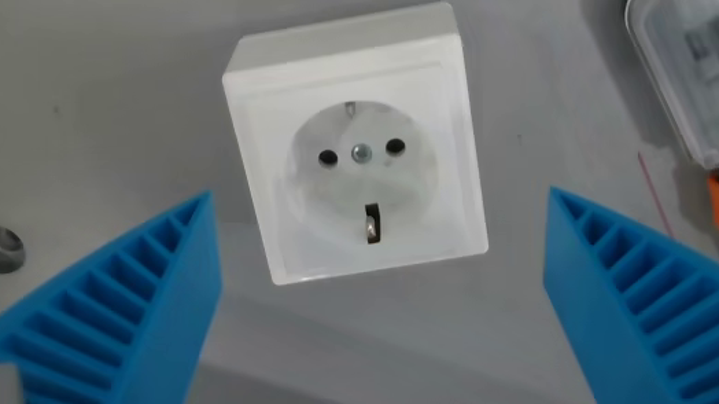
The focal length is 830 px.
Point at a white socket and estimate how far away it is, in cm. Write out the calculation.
Pixel: (351, 117)
Endpoints: (335, 22), (377, 269)
Size in pixels = √((377 − 335)² + (269 − 22)²) = 251 px
Real size ≈ 7.2 cm
Depth = focal length × real size / size in pixels = 830 × 7.2 / 251 = 23.8 cm
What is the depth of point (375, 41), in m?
0.214
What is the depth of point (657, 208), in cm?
27.2
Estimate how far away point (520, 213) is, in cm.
27.3
